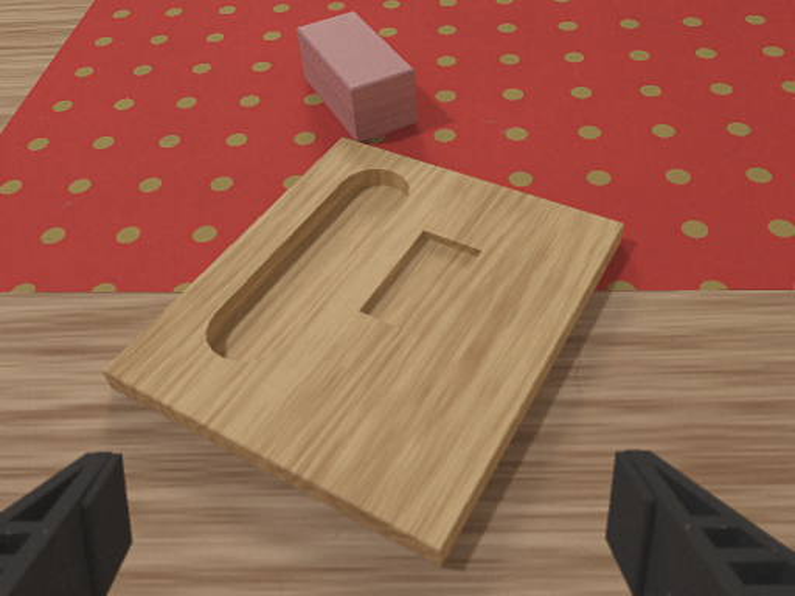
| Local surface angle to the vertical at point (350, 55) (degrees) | 90 |
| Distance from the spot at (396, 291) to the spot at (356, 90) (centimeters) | 9.5 |
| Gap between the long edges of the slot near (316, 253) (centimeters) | 2.8 |
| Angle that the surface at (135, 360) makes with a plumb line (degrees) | 90 |
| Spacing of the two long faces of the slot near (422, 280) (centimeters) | 2.3 |
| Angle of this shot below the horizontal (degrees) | 47 |
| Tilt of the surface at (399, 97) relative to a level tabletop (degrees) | 90 |
